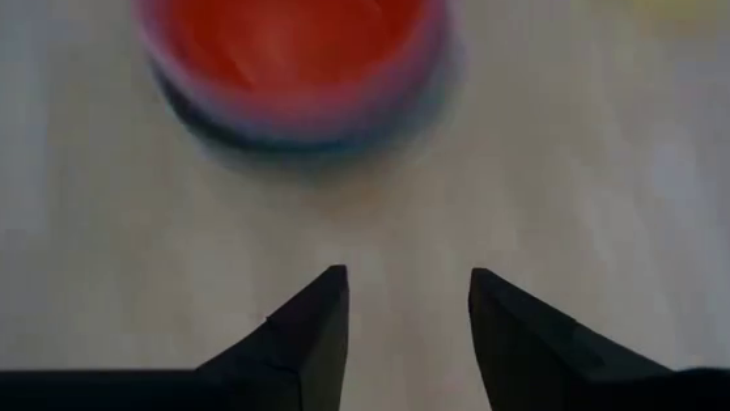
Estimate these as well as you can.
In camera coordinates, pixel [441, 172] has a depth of 0.283 meters.
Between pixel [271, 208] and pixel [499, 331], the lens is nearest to pixel [499, 331].
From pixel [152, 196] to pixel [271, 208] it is 0.079 meters.
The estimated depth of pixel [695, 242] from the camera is 0.274 meters.
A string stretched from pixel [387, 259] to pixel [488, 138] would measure 0.108 meters.
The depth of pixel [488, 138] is 0.288 meters.
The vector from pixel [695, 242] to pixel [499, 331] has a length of 0.268 meters.
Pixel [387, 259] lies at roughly 0.269 meters from the camera.
